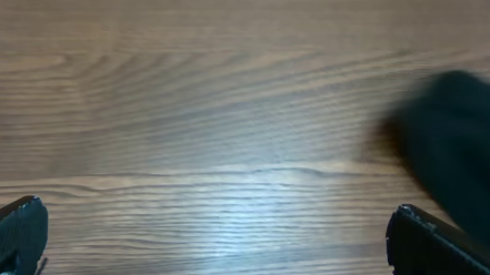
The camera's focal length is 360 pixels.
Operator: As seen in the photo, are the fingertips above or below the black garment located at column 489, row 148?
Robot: below
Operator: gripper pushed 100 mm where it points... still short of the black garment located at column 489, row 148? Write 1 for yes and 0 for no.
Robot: 1
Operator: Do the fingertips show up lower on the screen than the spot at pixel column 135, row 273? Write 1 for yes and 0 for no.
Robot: 0
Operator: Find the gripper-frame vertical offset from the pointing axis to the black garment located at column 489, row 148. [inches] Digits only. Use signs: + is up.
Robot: -5.1
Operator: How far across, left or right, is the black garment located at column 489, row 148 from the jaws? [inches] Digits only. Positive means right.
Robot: 10.2
